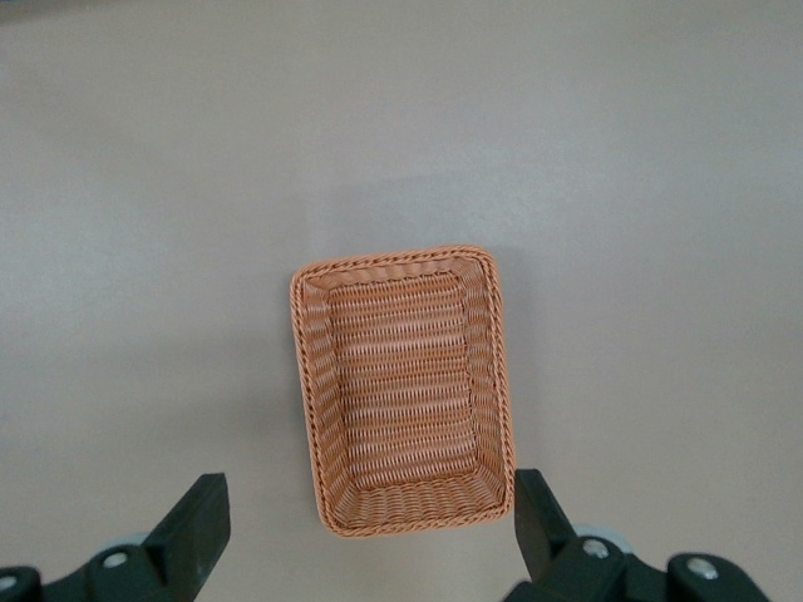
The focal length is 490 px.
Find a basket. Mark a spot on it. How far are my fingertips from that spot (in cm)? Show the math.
Where the fingertips would meet: pixel (372, 479), depth: about 16.4 cm
Basket: pixel (399, 345), depth: about 63.0 cm
Forward = object depth - fingertip depth = 63.0 - 16.4 = 46.6 cm
Right of the fingertips: about 0.4 cm
Down from the fingertips: about -0.5 cm
Distance = sqrt(forward^2 + right^2 + down^2) = sqrt(46.6^2 + 0.4^2 + (-0.5)^2) = 46.6 cm
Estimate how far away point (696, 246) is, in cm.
62.3
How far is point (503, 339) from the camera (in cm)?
56.8
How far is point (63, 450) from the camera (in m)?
0.638
